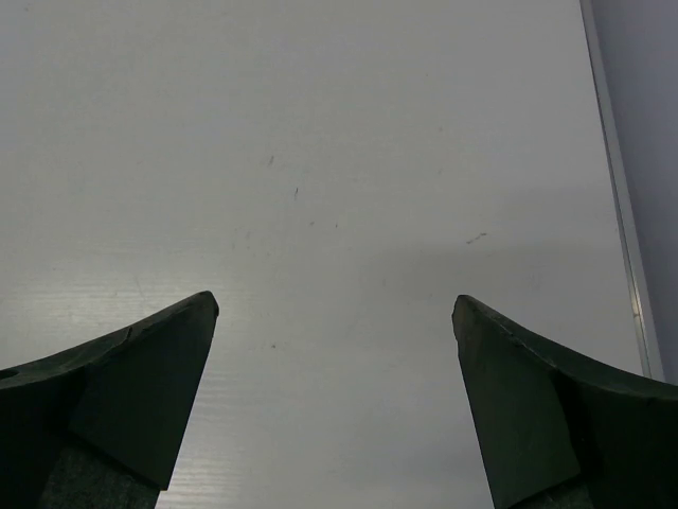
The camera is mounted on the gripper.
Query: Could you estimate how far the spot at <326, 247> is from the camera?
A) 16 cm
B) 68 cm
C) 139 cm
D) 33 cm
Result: D)
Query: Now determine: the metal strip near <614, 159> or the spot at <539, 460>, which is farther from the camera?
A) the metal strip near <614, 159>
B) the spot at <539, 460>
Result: A)
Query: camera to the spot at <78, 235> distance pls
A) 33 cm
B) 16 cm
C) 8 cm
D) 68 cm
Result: A)
